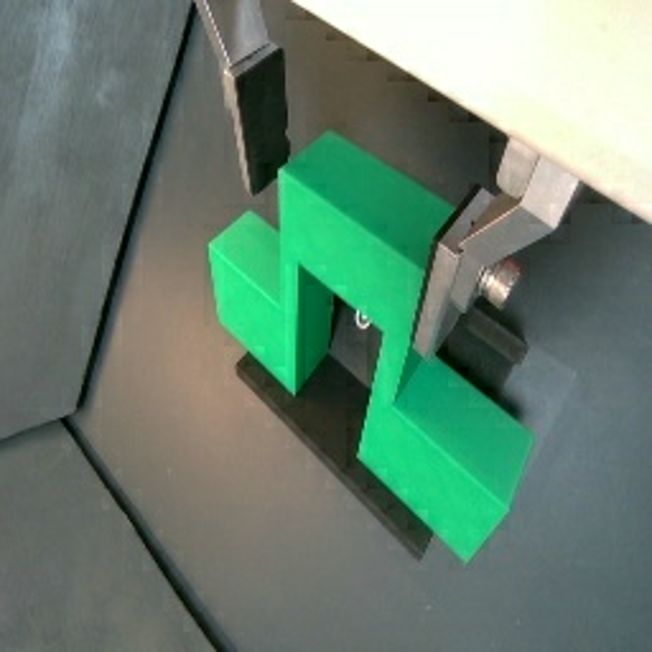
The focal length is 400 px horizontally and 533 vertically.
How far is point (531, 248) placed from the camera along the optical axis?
7.47 inches

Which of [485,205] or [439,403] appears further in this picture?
[439,403]

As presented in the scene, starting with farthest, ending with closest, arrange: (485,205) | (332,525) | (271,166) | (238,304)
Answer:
(332,525), (238,304), (271,166), (485,205)

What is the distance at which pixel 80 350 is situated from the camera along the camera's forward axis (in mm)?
320

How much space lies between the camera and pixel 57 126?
274mm

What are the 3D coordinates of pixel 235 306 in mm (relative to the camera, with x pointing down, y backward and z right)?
(-7, -213, -44)

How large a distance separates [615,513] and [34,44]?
1.271 feet

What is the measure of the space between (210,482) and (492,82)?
0.264 metres

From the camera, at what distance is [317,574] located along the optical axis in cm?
24.2

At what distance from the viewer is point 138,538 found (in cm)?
30.2

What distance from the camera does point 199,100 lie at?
0.917 feet

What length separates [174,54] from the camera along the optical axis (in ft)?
0.914

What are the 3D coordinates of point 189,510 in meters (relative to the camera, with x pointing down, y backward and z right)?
(0.101, -0.287, -0.094)

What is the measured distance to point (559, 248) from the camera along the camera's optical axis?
185 mm

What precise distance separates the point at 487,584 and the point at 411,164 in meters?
0.169

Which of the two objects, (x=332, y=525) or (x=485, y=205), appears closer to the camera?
(x=485, y=205)

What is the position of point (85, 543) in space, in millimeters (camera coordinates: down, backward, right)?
(124, -298, -177)

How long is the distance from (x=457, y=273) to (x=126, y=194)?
0.888ft

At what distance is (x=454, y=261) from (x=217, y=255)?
0.132 meters

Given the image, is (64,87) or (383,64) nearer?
(383,64)

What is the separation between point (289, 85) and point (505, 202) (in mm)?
190

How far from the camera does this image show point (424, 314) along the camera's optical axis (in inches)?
4.69

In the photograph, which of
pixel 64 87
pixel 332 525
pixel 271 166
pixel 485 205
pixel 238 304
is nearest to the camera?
pixel 485 205
